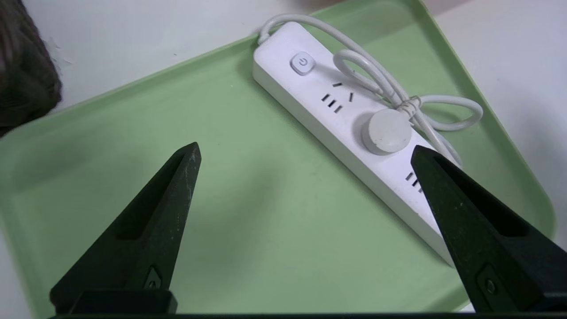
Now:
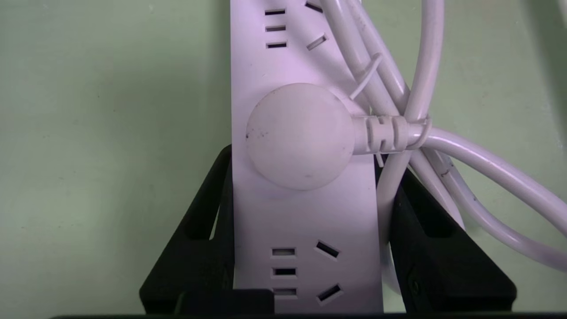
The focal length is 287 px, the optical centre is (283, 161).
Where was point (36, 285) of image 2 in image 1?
[223, 261]
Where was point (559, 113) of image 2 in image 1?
[459, 88]
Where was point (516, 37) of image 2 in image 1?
[427, 54]
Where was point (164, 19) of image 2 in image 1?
[241, 91]
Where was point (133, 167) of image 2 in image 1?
[254, 178]
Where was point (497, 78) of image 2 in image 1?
[425, 77]
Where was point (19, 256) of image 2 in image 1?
[207, 248]
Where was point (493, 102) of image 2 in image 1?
[427, 90]
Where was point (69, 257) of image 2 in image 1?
[236, 239]
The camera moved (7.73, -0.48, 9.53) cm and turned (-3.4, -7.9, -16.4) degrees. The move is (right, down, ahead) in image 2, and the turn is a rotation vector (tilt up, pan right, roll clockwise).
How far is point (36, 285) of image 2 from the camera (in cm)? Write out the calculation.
Same point in image 1: (223, 261)
Lens distortion: small
With the camera's turn undone = (223, 261) rotated by (3.4, 7.9, 16.4) degrees = (241, 226)
Shift in x = 241 - 36 = 205 px
Pixels from centre = 241 - 283 = -42 px
Depth = (focal length * move right - pixels from centre * move ahead) / shift = (287 * 7.73 - (-42) * 9.53) / 205 = (2218.51 - (-400.26)) / 205 = 2618.77 / 205 = 12.8 cm
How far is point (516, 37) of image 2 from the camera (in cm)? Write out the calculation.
Same point in image 1: (427, 54)
Lens distortion: small
With the camera's turn undone = (427, 54) rotated by (3.4, 7.9, 16.4) degrees = (515, 80)
Shift in y = 80 - 37 = 43 px
Pixels from centre = 80 - 161 = -81 px
Depth = (focal length * move down - pixels from centre * move ahead) / shift = (287 * (-0.48) - (-81) * 9.53) / 43 = (-137.76 - (-771.93)) / 43 = 634.17 / 43 = 14.7 cm
